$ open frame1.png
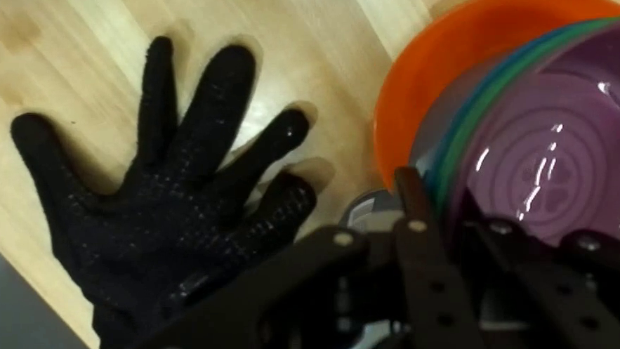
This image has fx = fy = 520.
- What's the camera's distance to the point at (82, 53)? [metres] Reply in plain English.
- It's roughly 0.290 metres from the lens.
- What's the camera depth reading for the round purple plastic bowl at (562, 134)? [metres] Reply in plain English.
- Roughly 0.188 metres from the viewpoint.
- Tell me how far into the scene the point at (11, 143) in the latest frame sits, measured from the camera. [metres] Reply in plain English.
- Estimated at 0.333 metres.
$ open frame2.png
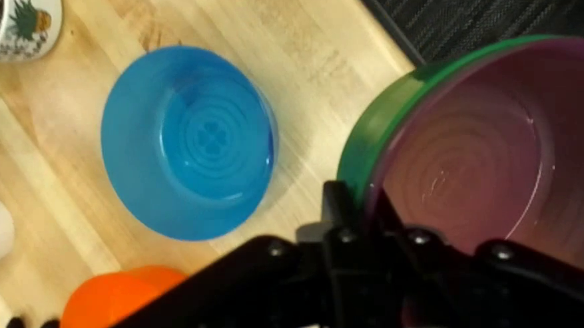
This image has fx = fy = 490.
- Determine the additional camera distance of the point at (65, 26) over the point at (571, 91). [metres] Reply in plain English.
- Close to 0.178 metres.
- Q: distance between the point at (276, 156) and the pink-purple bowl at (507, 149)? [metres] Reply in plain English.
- Roughly 0.146 metres.
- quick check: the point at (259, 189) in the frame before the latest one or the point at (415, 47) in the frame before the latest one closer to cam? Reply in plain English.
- That would be the point at (415, 47) in the frame before the latest one.
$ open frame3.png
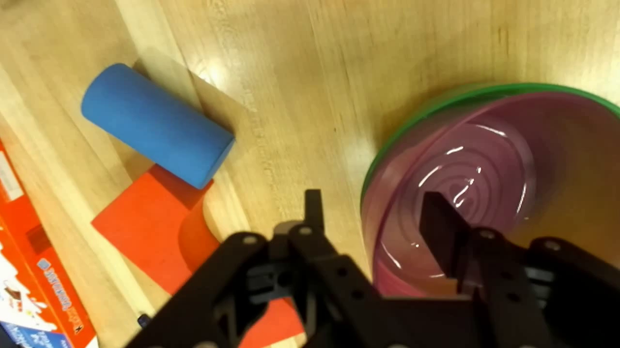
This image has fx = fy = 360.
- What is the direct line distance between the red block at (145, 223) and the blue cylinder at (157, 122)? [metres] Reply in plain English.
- About 0.073 metres.
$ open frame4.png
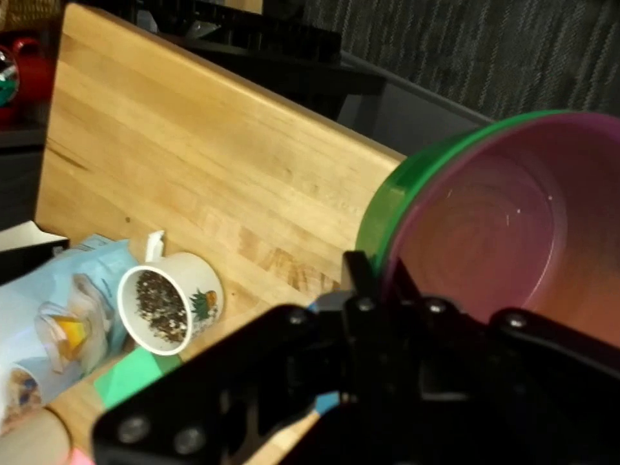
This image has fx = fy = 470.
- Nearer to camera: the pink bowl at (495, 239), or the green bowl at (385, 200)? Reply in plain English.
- Pretty sure it's the green bowl.
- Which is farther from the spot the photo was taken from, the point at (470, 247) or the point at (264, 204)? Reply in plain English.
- The point at (264, 204) is further away.
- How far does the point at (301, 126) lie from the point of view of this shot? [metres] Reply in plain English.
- 0.360 metres, roughly.
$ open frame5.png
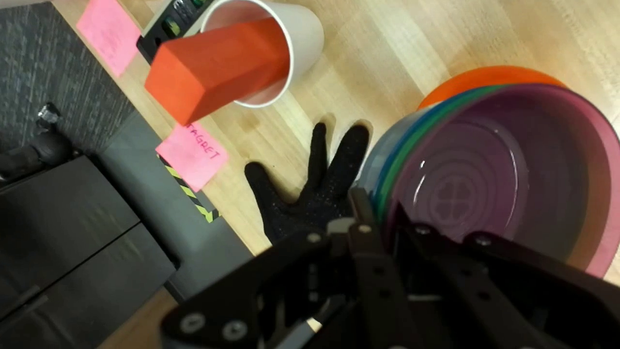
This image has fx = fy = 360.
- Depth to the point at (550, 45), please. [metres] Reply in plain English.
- That's 0.255 metres.
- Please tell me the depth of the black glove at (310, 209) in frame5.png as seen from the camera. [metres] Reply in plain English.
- Roughly 0.386 metres.
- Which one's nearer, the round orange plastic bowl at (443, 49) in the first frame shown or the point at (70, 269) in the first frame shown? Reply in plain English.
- The nearer one is the round orange plastic bowl at (443, 49) in the first frame shown.
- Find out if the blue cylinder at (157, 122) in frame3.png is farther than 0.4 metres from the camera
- No
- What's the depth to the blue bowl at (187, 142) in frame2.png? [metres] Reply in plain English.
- I'd estimate 0.345 metres.
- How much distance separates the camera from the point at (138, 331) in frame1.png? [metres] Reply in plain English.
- Depth: 0.325 metres.
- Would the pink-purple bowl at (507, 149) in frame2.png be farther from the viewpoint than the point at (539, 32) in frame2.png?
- No
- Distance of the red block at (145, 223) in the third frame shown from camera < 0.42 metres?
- Yes
